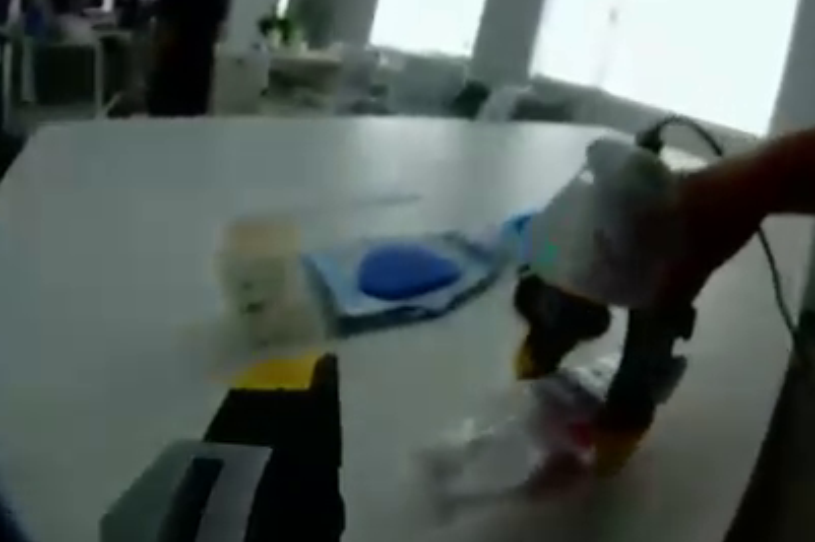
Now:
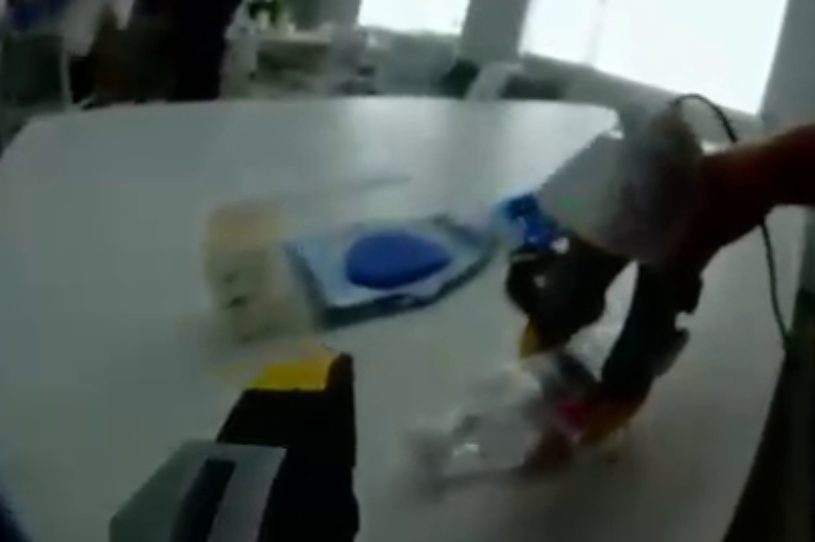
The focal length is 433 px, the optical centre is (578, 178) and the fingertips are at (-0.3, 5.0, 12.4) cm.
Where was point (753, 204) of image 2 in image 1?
[746, 217]
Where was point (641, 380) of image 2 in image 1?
[644, 408]
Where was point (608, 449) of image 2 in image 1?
[613, 468]
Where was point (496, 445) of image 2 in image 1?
[504, 461]
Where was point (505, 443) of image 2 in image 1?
[511, 459]
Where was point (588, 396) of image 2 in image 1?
[595, 417]
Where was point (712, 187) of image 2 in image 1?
[697, 207]
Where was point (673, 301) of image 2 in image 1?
[669, 324]
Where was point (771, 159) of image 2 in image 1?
[761, 168]
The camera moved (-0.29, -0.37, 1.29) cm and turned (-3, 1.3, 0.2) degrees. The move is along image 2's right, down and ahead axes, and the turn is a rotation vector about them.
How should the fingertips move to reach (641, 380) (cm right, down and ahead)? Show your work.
In image 1: (644, 408)
Lens distortion: too large to triangulate
Depth ≈ 22.5 cm
Right of the camera ≈ 3.6 cm
Down from the camera ≈ 11.5 cm
From the fingertips = (right, down, depth) − fingertips = (3.6, 11.5, 22.5) − (-0.3, 5.0, 12.4) = (3.9, 6.5, 10.1) cm
Between the fingers? no
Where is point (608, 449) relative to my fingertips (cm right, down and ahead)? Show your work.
In image 1: (613, 468)
Lens distortion: too large to triangulate
Depth ≈ 24.7 cm
Right of the camera ≈ 2.0 cm
Down from the camera ≈ 18.2 cm
From the fingertips = (right, down, depth) − fingertips = (2.0, 18.2, 24.7) − (-0.3, 5.0, 12.4) = (2.3, 13.2, 12.3) cm
Between the fingers? no
